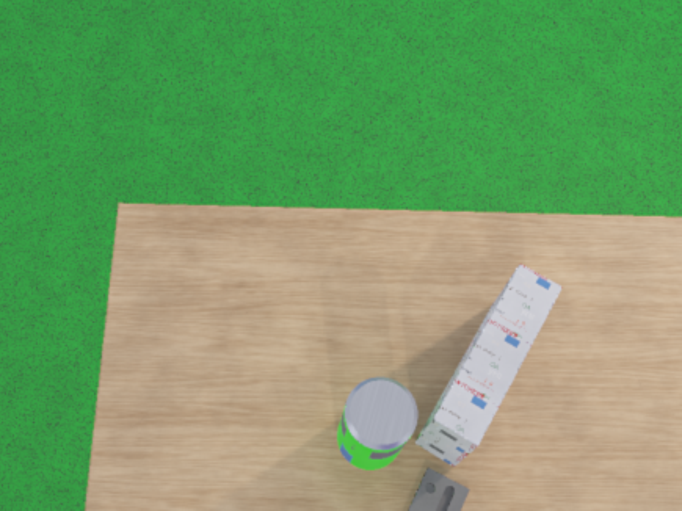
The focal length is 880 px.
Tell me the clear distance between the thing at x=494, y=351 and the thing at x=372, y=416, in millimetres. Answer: 14 mm.
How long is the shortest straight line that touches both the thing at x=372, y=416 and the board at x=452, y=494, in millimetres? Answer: 32 mm.
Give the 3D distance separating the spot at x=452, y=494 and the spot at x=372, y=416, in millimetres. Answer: 159 mm.
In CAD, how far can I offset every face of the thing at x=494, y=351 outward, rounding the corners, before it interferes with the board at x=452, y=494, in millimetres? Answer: 14 mm.
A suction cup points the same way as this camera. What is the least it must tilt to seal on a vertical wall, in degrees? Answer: 67 degrees.
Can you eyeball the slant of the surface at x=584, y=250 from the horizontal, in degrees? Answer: 0 degrees.
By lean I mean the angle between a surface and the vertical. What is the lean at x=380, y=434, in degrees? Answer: 89 degrees.
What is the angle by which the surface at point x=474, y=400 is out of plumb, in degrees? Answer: 90 degrees.
